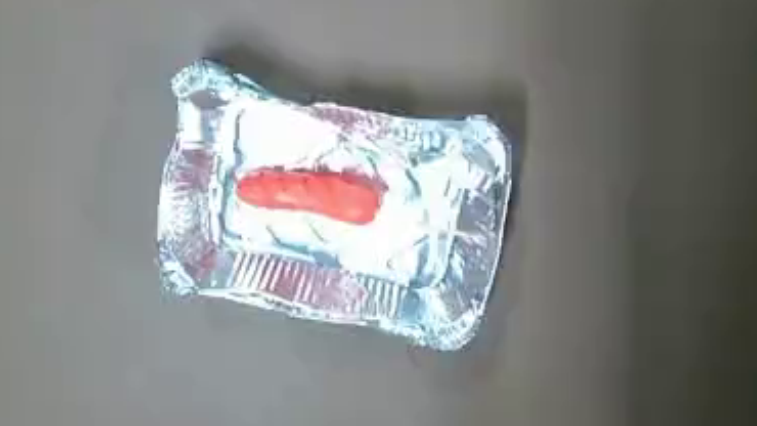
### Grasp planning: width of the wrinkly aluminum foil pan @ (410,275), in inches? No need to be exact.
Close to 6 inches.

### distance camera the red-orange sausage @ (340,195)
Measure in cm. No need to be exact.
Roughly 53 centimetres.

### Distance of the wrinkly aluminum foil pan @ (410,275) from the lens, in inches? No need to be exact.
Looks like 22 inches.

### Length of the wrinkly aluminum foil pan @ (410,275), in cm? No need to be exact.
22 centimetres, roughly.

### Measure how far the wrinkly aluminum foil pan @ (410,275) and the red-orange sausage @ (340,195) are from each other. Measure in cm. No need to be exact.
About 7 centimetres, straight-line.

